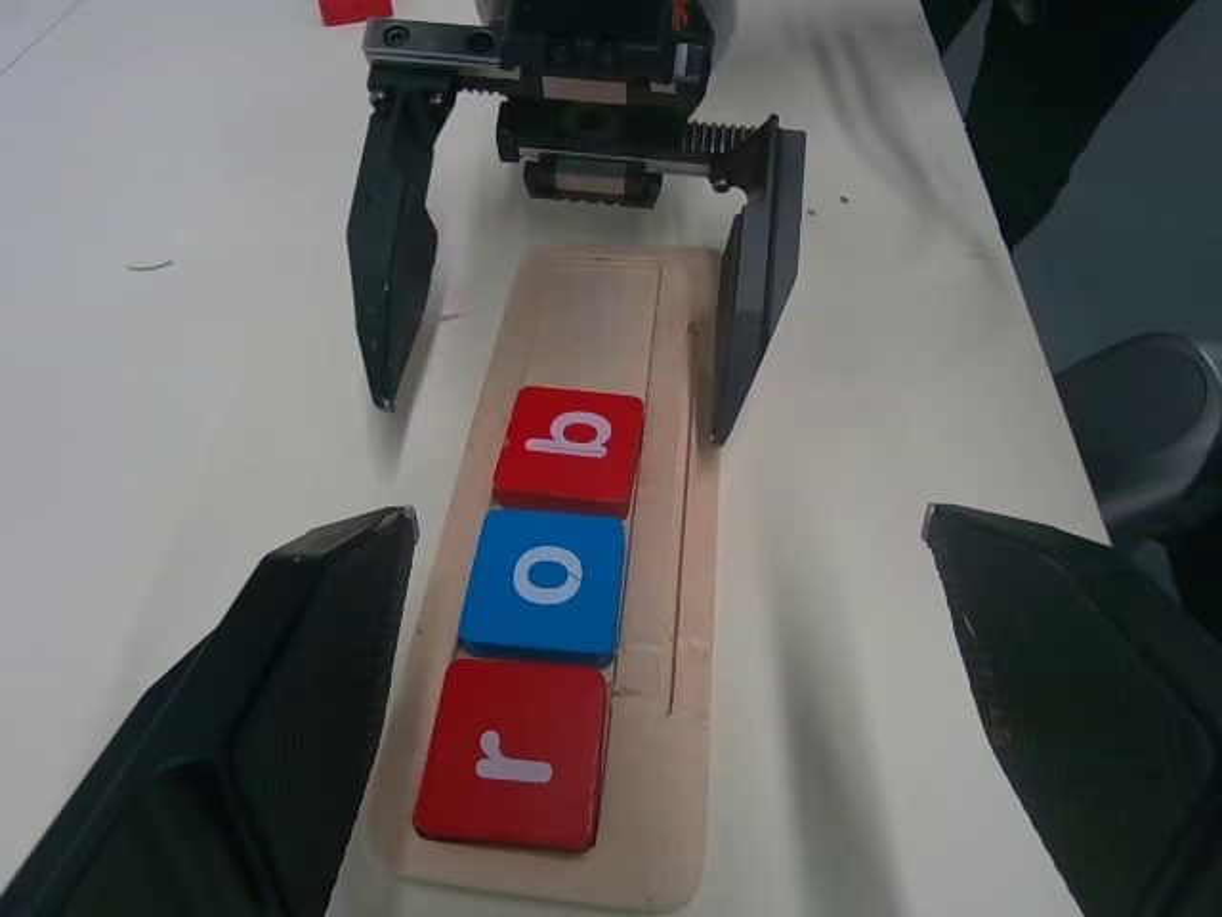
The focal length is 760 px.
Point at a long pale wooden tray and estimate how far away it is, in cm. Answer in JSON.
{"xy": [613, 319], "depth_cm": 20.4}
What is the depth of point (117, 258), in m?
0.23
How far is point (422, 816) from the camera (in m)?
0.13
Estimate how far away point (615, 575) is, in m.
0.15
